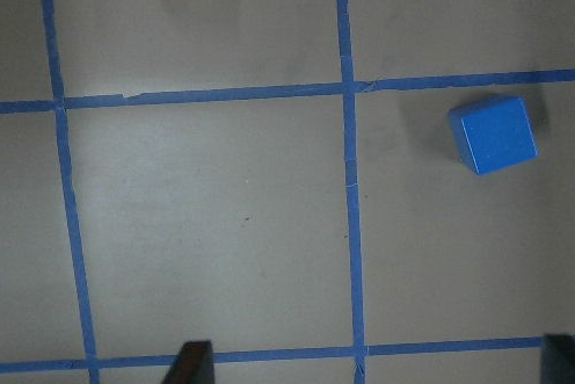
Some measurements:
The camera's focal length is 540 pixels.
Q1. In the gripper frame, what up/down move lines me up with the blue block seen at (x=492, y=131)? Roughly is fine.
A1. Up: 5cm.

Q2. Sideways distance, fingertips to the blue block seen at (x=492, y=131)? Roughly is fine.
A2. Right: 11cm.

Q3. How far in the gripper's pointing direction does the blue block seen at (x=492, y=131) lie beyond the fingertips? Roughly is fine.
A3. 26cm.

